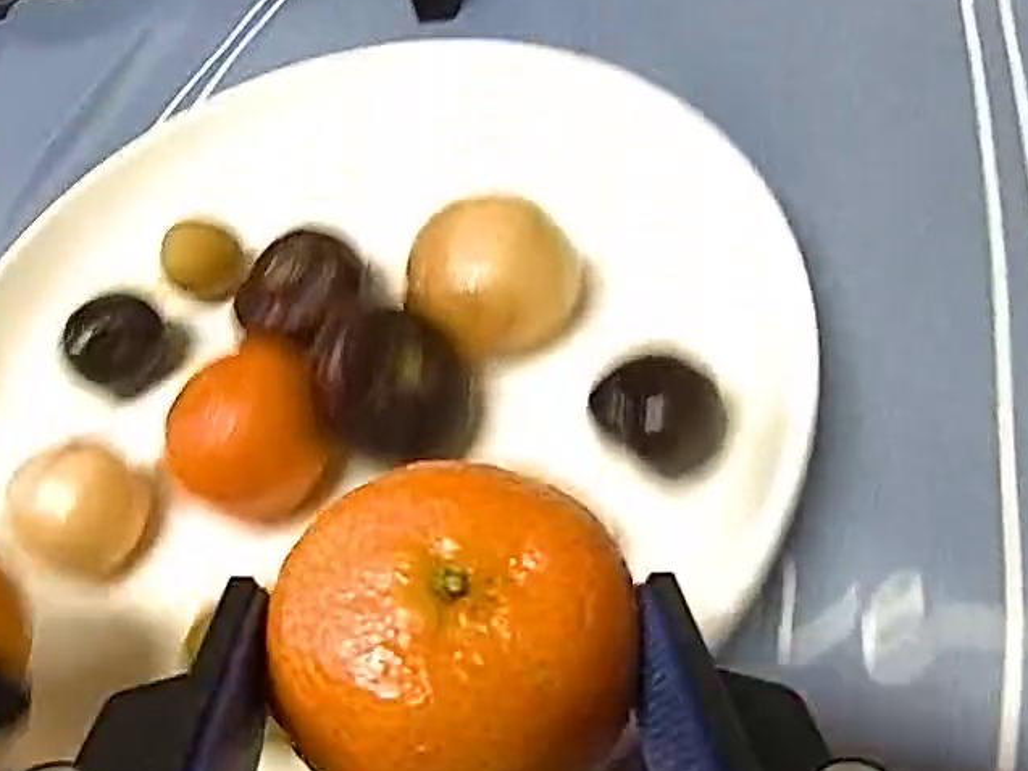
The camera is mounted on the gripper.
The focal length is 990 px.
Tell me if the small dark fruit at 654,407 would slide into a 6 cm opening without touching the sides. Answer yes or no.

Yes.

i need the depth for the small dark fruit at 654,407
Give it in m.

0.217 m.

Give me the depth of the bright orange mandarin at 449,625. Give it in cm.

10.1 cm.

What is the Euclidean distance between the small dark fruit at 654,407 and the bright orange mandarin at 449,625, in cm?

12.5 cm.

